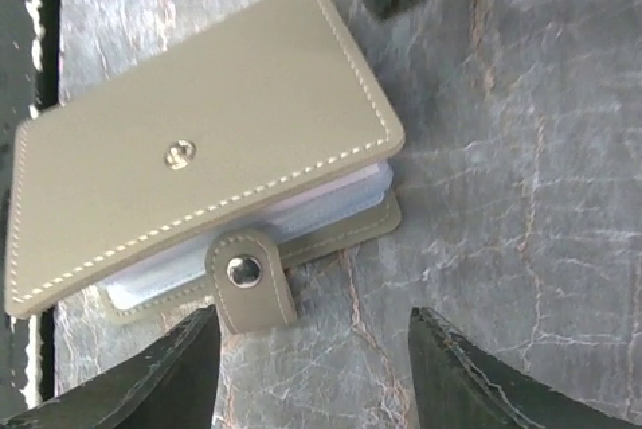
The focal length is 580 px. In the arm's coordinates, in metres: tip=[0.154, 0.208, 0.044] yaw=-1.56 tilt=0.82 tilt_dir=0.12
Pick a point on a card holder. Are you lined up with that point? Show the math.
Card holder: pixel (228, 143)
Where the gripper would land if lowered vertically: (328, 295)
Offset right in the image ≈ -0.021 m
Offset up in the image ≈ 0.044 m
Image right, in the arm's axes = (cos(yaw), sin(yaw)) = (cos(-1.56), sin(-1.56)) = (0.011, -1.000)
Image up, in the arm's axes = (-sin(yaw), cos(yaw)) = (1.000, 0.011)
Move = offset right × image right + offset up × image up = -0.021 × (0.011, -1.000) + 0.044 × (1.000, 0.011) = (0.044, 0.021) m
Target = tip + move = (0.154, 0.208) + (0.044, 0.021) = (0.198, 0.229) m
Distance to move = √(0.044² + 0.021²) = 0.049 m
Lined up (within 0.02 m)? 0.049 ≥ 0.02, so no
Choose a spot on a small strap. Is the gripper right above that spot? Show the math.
Small strap: pixel (245, 265)
Where the gripper would land if lowered vertically: (328, 295)
Offset right in the image ≈ -0.022 m
Offset up in the image ≈ 0.012 m
Image right, in the arm's axes = (cos(yaw), sin(yaw)) = (cos(-1.56), sin(-1.56)) = (0.011, -1.000)
Image up, in the arm's axes = (-sin(yaw), cos(yaw)) = (1.000, 0.011)
Move = offset right × image right + offset up × image up = -0.022 × (0.011, -1.000) + 0.012 × (1.000, 0.011) = (0.012, 0.022) m
Target = tip + move = (0.154, 0.208) + (0.012, 0.022) = (0.166, 0.230) m
Distance to move = √(0.012² + 0.022²) = 0.025 m
Lined up (within 0.02 m)? 0.025 ≥ 0.02, so no
